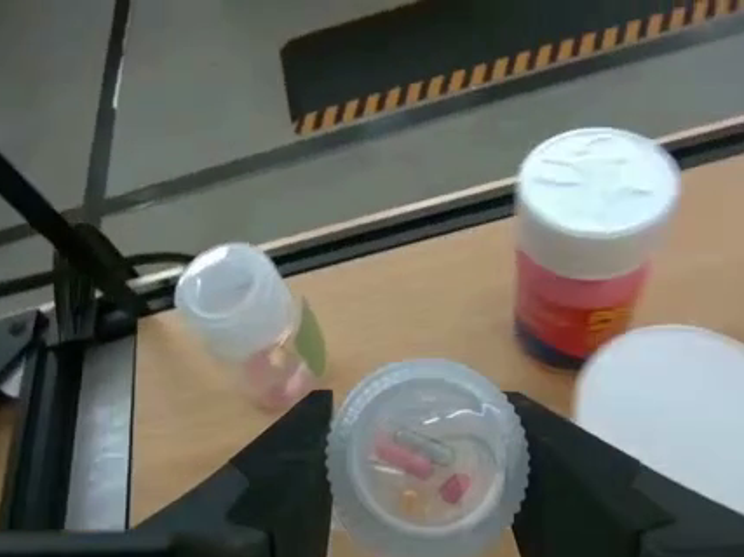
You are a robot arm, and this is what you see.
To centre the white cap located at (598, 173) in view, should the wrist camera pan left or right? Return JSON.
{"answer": "right"}
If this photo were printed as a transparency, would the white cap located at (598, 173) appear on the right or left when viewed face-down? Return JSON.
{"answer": "left"}
